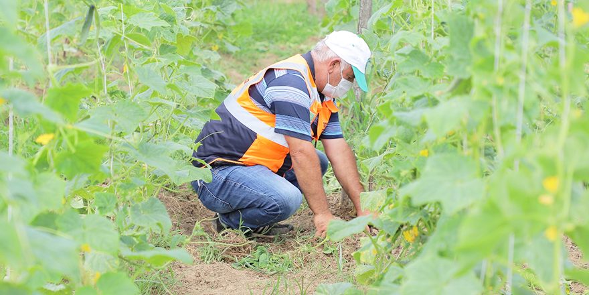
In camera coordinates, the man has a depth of three hundred twenty-seven centimetres.
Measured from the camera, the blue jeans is three hundred twenty-six centimetres away.
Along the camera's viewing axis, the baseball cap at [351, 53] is three hundred twenty-one centimetres out.
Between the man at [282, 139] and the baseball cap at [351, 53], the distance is forty-one centimetres.
